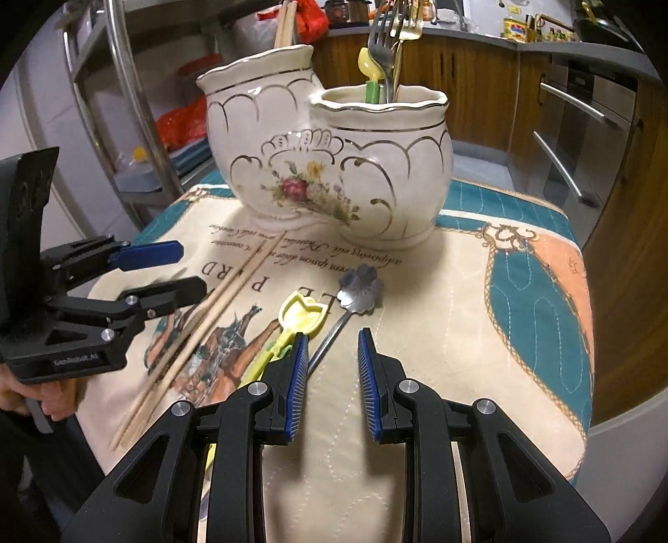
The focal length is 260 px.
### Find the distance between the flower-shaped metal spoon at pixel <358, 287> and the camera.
14.4cm

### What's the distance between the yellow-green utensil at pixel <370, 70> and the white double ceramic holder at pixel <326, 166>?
8.5cm

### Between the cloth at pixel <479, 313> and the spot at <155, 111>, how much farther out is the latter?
41.1cm

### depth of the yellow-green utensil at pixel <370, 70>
13.3cm

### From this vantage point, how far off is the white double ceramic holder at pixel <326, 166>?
13.3cm

